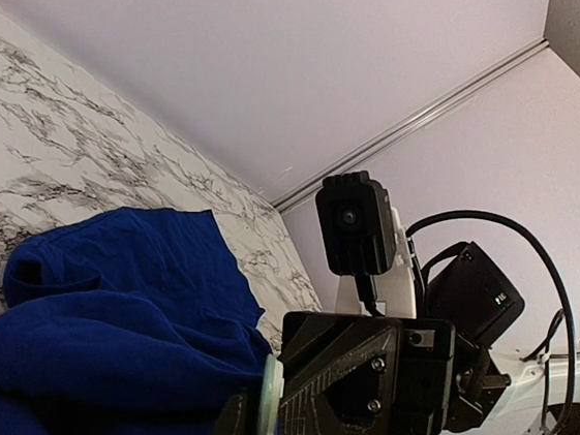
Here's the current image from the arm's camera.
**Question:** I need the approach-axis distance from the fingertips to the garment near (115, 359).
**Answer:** 0.028 m.

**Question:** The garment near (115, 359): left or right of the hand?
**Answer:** Left.

